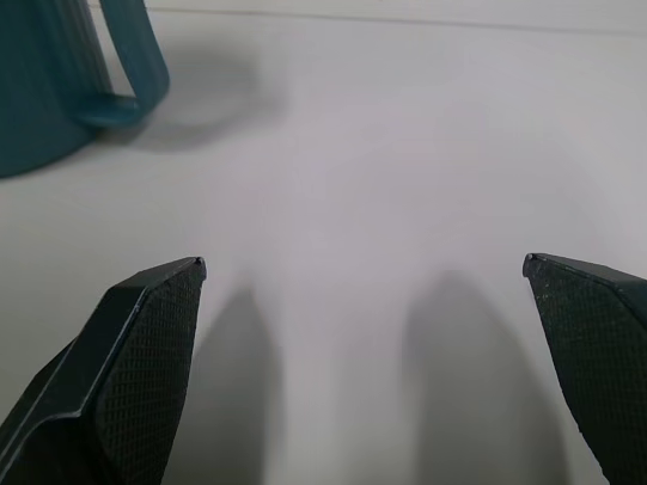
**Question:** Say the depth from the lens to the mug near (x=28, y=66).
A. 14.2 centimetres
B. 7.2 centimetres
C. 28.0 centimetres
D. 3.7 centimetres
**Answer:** A.

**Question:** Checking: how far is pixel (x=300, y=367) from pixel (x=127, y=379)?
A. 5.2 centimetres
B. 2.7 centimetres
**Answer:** A.

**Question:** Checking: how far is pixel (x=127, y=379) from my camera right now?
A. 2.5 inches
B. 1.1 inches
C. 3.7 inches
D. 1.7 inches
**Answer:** A.

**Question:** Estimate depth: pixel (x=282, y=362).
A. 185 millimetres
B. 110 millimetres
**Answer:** B.

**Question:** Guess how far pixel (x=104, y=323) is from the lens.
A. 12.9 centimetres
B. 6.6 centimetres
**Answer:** B.

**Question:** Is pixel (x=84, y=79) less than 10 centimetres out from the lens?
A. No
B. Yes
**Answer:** A.

